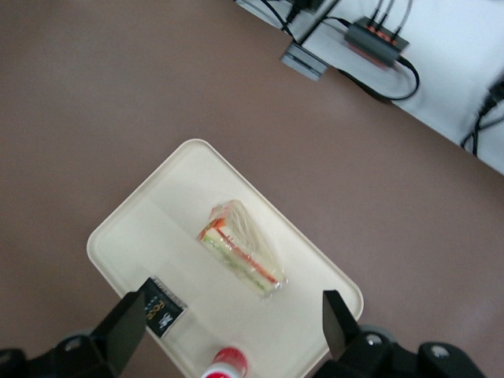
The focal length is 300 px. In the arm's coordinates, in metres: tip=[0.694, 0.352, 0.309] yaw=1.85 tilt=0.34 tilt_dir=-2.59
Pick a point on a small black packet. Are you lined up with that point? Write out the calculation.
Small black packet: at (161, 309)
Spot straight below the gripper: (270, 266)
Gap right in the image ≈ -0.160 m
Gap up in the image ≈ -0.059 m
Image right, in the arm's axes = (cos(yaw), sin(yaw)) = (cos(1.85), sin(1.85)) = (-0.276, 0.961)
Image up, in the arm's axes = (-sin(yaw), cos(yaw)) = (-0.961, -0.276)
Move = gap right * image right + gap up * image up = -0.160 * (-0.276, 0.961) + (-0.059) * (-0.961, -0.276) = (0.101, -0.137) m
Goal = tip + move = (0.694, 0.352) + (0.101, -0.137) = (0.795, 0.215) m
Length of the move = sqrt(0.101^2 + (-0.137)^2) = 0.170 m
Lined up (within 0.02 m)? 0.170 >= 0.02, so no
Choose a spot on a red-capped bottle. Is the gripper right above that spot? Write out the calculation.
Red-capped bottle: at (228, 365)
Spot straight below the gripper: (270, 266)
Gap right in the image ≈ -0.053 m
Gap up in the image ≈ -0.120 m
Image right, in the arm's axes = (cos(yaw), sin(yaw)) = (cos(1.85), sin(1.85)) = (-0.276, 0.961)
Image up, in the arm's axes = (-sin(yaw), cos(yaw)) = (-0.961, -0.276)
Move = gap right * image right + gap up * image up = -0.053 * (-0.276, 0.961) + (-0.120) * (-0.961, -0.276) = (0.130, -0.018) m
Goal = tip + move = (0.694, 0.352) + (0.130, -0.018) = (0.824, 0.334) m
Length of the move = sqrt(0.130^2 + (-0.018)^2) = 0.131 m
Lined up (within 0.02 m)? 0.131 >= 0.02, so no
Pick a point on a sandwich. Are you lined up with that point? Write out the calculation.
Sandwich: at (241, 249)
Spot straight below the gripper: (270, 266)
Gap right in the image ≈ -0.033 m
Gap up in the image ≈ 0.024 m
Image right, in the arm's axes = (cos(yaw), sin(yaw)) = (cos(1.85), sin(1.85)) = (-0.276, 0.961)
Image up, in the arm's axes = (-sin(yaw), cos(yaw)) = (-0.961, -0.276)
Move = gap right * image right + gap up * image up = -0.033 * (-0.276, 0.961) + 0.024 * (-0.961, -0.276) = (-0.014, -0.038) m
Goal = tip + move = (0.694, 0.352) + (-0.014, -0.038) = (0.680, 0.314) m
Length of the move = sqrt((-0.014)^2 + (-0.038)^2) = 0.040 m
Lined up (within 0.02 m)? 0.040 >= 0.02, so no
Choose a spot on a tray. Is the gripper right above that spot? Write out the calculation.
Tray: at (150, 228)
Spot straight below the gripper: (270, 266)
Gap right in the image ≈ -0.193 m
Gap up in the image ≈ 0.059 m
Image right, in the arm's axes = (cos(yaw), sin(yaw)) = (cos(1.85), sin(1.85)) = (-0.276, 0.961)
Image up, in the arm's axes = (-sin(yaw), cos(yaw)) = (-0.961, -0.276)
Move = gap right * image right + gap up * image up = -0.193 * (-0.276, 0.961) + 0.059 * (-0.961, -0.276) = (-0.003, -0.202) m
Goal = tip + move = (0.694, 0.352) + (-0.003, -0.202) = (0.691, 0.150) m
Length of the move = sqrt((-0.003)^2 + (-0.202)^2) = 0.202 m
Lined up (within 0.02 m)? 0.202 >= 0.02, so no
